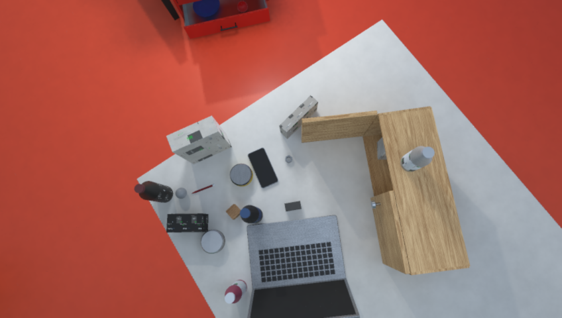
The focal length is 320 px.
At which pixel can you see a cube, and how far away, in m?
(233, 211), 1.164 m

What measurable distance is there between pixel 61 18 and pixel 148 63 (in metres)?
0.745

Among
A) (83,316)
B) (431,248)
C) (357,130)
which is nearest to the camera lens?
(431,248)

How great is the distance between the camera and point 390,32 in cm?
131.7

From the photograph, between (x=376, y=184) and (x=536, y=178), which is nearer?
(x=376, y=184)

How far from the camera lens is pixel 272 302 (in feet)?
3.406

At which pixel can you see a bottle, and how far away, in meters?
(235,291), 1.011 meters

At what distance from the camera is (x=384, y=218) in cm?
102.6

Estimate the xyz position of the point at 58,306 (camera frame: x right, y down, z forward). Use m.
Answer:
(-1.282, 0.850, 1.837)

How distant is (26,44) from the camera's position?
220.0cm

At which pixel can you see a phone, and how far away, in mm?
[262,167], 1223 mm

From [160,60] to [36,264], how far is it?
4.770 feet

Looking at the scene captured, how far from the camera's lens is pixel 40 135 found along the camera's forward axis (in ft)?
6.753

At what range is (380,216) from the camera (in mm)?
1072

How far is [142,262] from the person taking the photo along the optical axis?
1.861m

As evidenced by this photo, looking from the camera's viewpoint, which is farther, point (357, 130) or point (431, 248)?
point (357, 130)

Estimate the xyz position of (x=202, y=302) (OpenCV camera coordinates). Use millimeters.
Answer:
(-443, 810, 1799)

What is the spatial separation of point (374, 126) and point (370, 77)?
0.912 ft

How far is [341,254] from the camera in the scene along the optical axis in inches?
44.90

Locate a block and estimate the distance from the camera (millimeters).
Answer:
(293, 206), 1172 millimeters

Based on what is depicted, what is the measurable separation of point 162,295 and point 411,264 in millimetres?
1475
